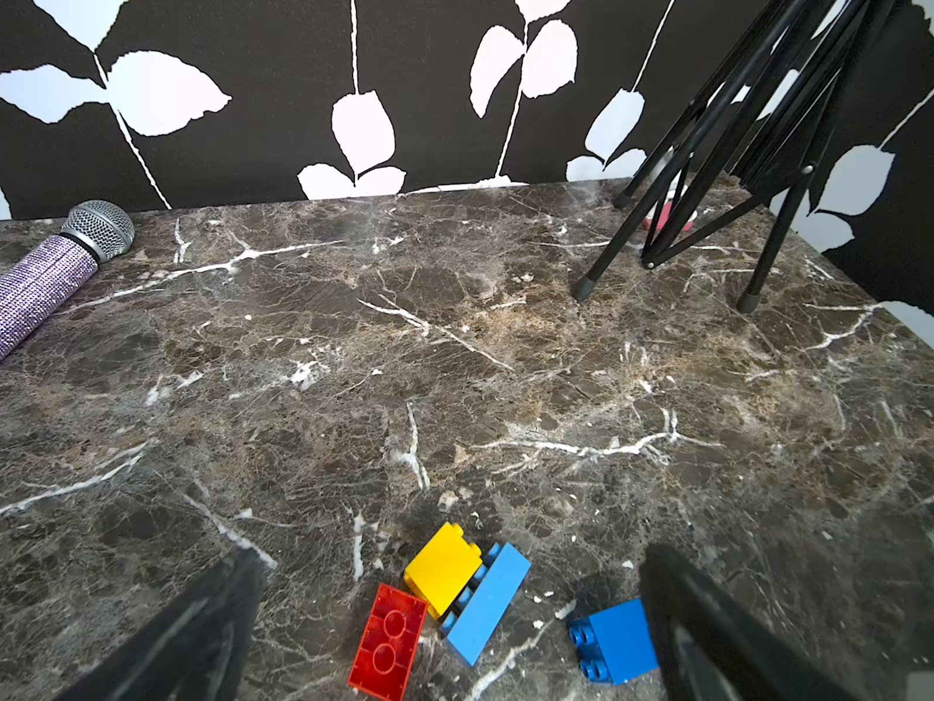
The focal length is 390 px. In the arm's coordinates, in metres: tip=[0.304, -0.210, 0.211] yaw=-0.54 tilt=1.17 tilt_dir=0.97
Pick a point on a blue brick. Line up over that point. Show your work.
Blue brick: at (482, 604)
Where the gripper would land: (406, 640)
Gap right in the image: about 0.043 m
Gap up in the image: about 0.015 m
Image right, in the arm's axes = (cos(yaw), sin(yaw)) = (cos(-0.54), sin(-0.54)) = (0.858, -0.514)
Image up, in the arm's axes = (-sin(yaw), cos(yaw)) = (0.514, 0.858)
Move = gap right * image right + gap up * image up = 0.043 * (0.858, -0.514) + 0.015 * (0.514, 0.858) = (0.045, -0.009) m
Goal = tip + move = (0.304, -0.210) + (0.045, -0.009) = (0.349, -0.219) m
Distance to move = sqrt(0.045^2 + (-0.009)^2) = 0.046 m
Lined up before the move (within 0.02 m)? 0.046 >= 0.02, so no
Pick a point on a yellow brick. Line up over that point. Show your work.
Yellow brick: at (439, 571)
Where the gripper would land: (406, 640)
Gap right in the image: about 0.017 m
Gap up in the image: about 0.031 m
Image right, in the arm's axes = (cos(yaw), sin(yaw)) = (cos(-0.54), sin(-0.54)) = (0.858, -0.514)
Image up, in the arm's axes = (-sin(yaw), cos(yaw)) = (0.514, 0.858)
Move = gap right * image right + gap up * image up = 0.017 * (0.858, -0.514) + 0.031 * (0.514, 0.858) = (0.031, 0.018) m
Goal = tip + move = (0.304, -0.210) + (0.031, 0.018) = (0.335, -0.192) m
Distance to move = sqrt(0.031^2 + 0.018^2) = 0.036 m
Lined up before the move (within 0.02 m)? 0.036 >= 0.02, so no
